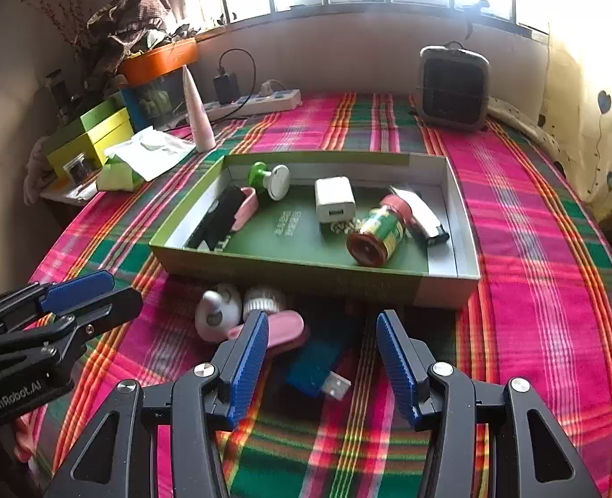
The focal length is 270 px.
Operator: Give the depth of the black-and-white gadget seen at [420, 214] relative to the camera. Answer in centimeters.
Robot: 21.2
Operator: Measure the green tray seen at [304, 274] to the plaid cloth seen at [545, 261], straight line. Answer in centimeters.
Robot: 20.8
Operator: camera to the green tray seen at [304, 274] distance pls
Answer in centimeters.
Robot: 16.8
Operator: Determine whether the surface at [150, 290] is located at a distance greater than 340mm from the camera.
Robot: No.
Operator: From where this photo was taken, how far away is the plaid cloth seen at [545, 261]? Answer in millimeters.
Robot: 170
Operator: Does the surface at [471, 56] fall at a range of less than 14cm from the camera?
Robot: No.
